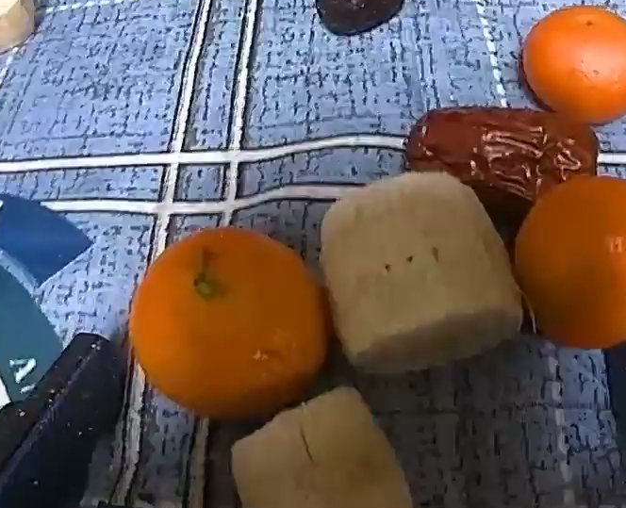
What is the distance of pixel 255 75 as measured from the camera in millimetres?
155

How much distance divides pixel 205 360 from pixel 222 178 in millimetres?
58

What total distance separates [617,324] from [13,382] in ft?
0.412

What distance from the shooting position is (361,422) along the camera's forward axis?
0.090m

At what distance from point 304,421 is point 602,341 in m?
0.055

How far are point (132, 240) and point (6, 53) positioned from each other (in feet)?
0.322

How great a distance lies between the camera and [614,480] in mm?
98

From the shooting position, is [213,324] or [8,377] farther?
[8,377]

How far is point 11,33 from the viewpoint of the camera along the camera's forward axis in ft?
0.548

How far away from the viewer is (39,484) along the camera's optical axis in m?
0.079

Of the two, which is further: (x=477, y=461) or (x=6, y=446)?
(x=477, y=461)

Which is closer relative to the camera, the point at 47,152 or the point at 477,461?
the point at 477,461

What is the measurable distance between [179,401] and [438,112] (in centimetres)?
8.0

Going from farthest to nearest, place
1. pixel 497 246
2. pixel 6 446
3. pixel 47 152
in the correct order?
pixel 47 152
pixel 497 246
pixel 6 446

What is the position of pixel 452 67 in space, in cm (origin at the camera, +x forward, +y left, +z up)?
(15.2, -3.8, 5.1)

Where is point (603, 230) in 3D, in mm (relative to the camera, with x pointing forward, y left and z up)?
(92, -51, 3)

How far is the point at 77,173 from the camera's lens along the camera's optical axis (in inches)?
5.66

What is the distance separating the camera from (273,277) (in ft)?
0.324

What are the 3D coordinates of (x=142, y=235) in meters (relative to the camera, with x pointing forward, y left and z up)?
(0.133, 0.040, 0.004)

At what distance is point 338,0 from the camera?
0.152 m

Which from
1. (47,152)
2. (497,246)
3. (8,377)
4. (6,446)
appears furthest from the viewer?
(47,152)

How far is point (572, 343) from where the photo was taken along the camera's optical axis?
0.326 ft

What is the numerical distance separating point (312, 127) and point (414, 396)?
0.234 ft
